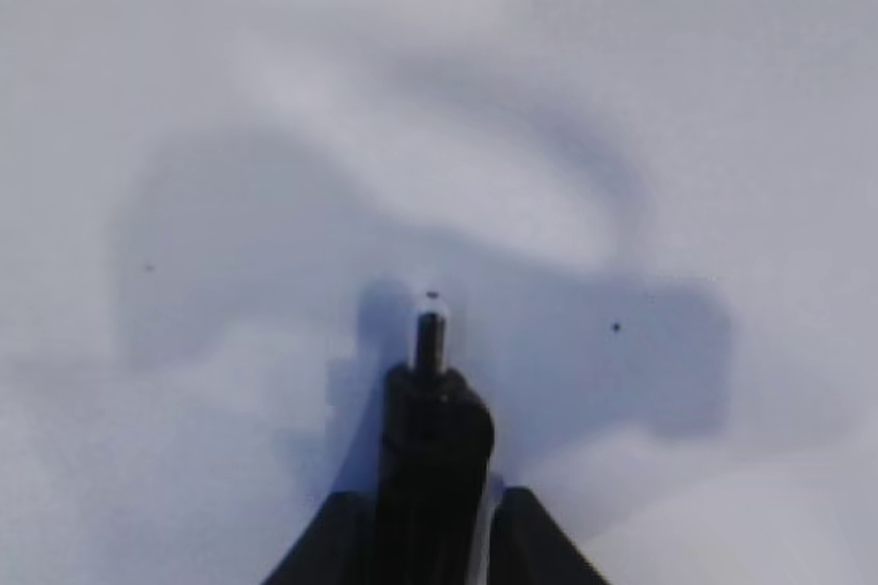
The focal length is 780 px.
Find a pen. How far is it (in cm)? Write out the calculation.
Location: (438, 427)
Edge pixels: (372, 524), (472, 532)
Size in the image = sqrt((472 - 372)^2 + (532 - 524)^2) = 100 px
Actual size ≈ 1.4 cm
Depth = focal length * actual size / size in the image = 780 * 1.4 / 100 = 10.9 cm
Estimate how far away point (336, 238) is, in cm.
10.2
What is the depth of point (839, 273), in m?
0.110
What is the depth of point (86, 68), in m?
0.092
